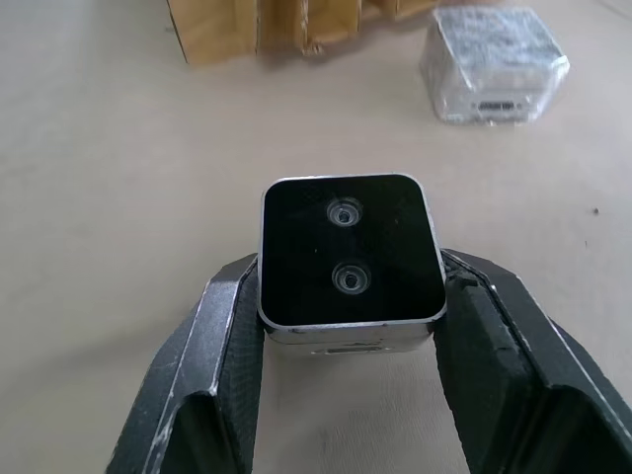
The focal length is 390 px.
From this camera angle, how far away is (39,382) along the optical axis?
93 millimetres

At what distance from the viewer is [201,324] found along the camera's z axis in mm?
67

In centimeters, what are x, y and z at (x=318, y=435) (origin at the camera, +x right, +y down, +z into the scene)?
(0.1, 4.5, 8.7)

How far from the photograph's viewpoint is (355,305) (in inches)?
3.17

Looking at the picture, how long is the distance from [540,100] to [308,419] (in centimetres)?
13.8

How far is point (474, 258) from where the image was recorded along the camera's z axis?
8.8cm

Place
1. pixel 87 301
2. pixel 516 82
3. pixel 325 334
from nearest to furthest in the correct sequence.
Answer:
1. pixel 325 334
2. pixel 87 301
3. pixel 516 82

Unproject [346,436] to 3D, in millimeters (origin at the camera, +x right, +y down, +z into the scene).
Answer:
(8, 45, 87)

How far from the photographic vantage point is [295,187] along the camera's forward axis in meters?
0.096

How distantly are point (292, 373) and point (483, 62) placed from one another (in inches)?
4.78

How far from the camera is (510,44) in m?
0.141

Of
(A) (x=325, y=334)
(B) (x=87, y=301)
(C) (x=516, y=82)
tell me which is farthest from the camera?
(C) (x=516, y=82)

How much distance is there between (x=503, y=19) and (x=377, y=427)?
0.155m

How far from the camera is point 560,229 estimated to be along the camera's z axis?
119 millimetres

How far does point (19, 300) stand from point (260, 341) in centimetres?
7.2

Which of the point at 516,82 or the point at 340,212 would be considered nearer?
the point at 340,212

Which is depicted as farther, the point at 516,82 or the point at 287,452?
the point at 516,82

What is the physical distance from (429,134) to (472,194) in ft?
0.096

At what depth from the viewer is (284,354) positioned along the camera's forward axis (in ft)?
0.309

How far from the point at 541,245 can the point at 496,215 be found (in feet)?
0.051

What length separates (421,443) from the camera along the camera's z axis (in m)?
0.085

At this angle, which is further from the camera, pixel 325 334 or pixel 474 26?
pixel 474 26

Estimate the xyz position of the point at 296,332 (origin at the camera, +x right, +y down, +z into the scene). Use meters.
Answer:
(-0.003, 0.019, 0.079)
